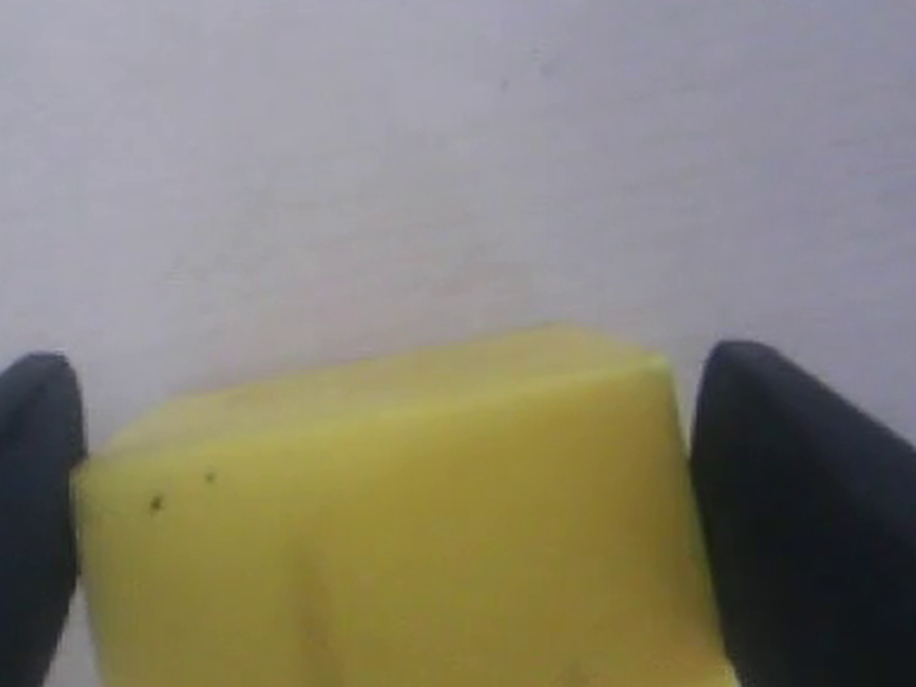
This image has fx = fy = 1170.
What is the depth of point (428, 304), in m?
0.17
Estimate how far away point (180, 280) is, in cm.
17.4
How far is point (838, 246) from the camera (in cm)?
17.7
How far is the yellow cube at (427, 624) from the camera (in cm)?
10.8
